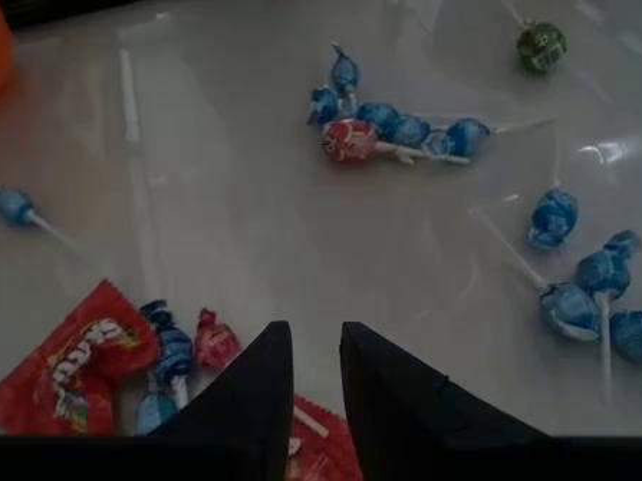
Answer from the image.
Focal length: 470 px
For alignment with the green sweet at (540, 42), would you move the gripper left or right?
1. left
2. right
2.

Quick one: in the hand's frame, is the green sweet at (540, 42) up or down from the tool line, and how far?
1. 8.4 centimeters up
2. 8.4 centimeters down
1.

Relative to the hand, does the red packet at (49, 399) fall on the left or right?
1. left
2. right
1.

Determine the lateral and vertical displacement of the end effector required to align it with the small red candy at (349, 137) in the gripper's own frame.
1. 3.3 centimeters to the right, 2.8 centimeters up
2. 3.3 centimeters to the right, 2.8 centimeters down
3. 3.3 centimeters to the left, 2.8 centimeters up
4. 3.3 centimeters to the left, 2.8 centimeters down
1.

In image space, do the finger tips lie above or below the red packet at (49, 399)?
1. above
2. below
1.

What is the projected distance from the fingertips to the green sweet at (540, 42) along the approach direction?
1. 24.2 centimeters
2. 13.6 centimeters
1.

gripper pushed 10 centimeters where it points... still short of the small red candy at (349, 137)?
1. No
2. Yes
2.

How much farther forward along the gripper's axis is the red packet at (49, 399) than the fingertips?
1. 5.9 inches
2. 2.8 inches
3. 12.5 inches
2.

